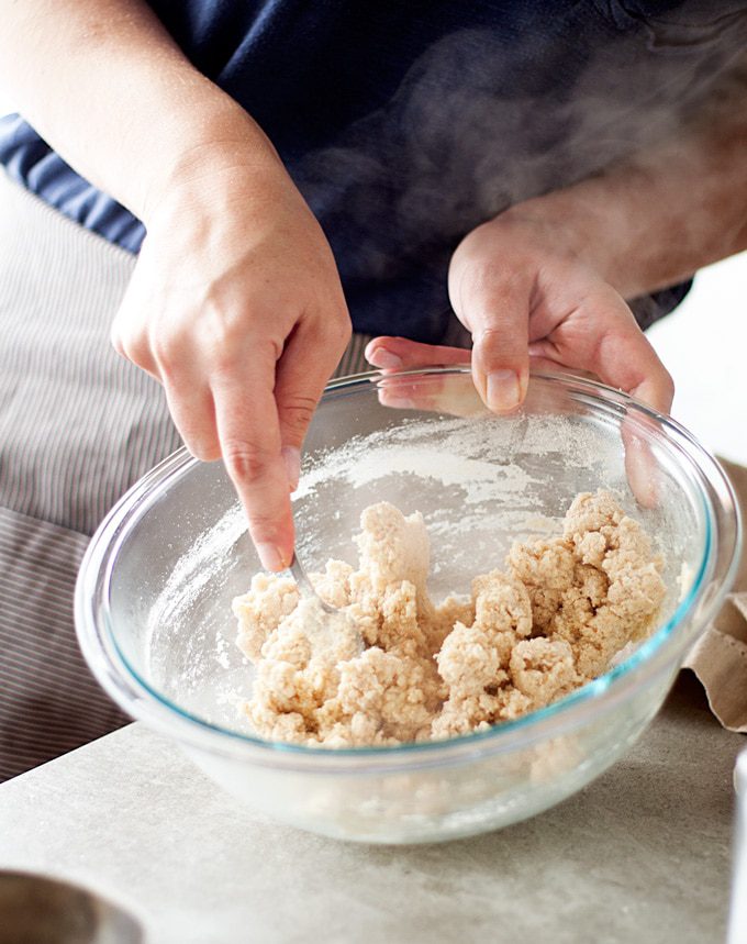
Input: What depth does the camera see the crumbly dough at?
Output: Roughly 22.7 inches
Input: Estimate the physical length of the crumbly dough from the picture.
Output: Roughly 6.1 inches
